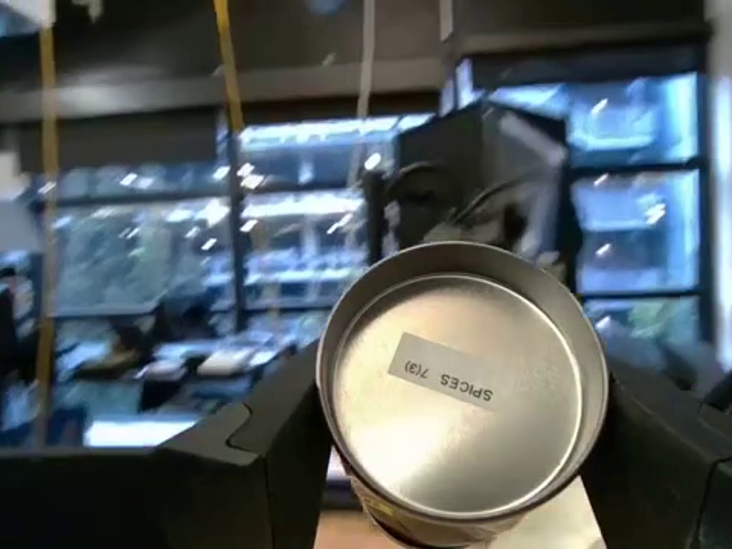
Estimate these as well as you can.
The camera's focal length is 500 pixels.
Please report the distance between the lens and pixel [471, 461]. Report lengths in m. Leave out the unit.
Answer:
0.08
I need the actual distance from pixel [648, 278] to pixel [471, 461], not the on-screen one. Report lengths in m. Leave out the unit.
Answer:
3.67
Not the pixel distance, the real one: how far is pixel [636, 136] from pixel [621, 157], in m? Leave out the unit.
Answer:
0.16
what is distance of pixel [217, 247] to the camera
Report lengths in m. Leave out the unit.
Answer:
3.38
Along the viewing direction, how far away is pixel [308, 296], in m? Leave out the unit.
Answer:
3.41
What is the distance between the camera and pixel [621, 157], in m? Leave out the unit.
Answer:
3.10
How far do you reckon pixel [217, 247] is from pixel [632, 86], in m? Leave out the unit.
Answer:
2.89
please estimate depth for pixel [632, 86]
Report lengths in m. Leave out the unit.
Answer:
3.04
